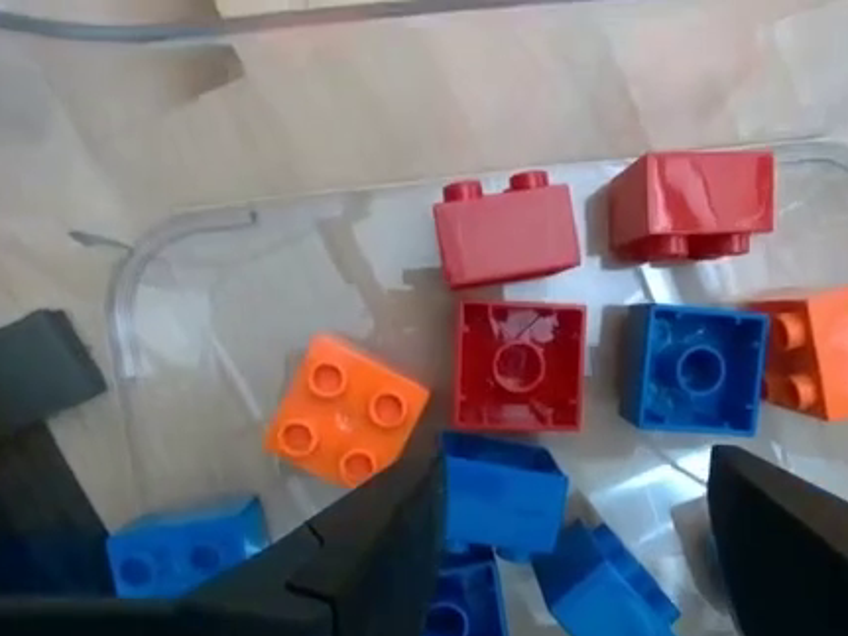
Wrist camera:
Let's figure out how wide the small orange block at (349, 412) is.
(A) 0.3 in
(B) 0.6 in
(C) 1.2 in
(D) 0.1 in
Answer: C
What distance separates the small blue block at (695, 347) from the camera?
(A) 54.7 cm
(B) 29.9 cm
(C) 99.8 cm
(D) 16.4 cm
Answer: D
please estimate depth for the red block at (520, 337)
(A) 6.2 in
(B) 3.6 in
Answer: A
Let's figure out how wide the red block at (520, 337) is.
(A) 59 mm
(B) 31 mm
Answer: B
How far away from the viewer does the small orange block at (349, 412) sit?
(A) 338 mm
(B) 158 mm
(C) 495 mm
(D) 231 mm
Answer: B
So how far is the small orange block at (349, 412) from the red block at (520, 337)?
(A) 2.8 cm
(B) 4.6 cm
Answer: B
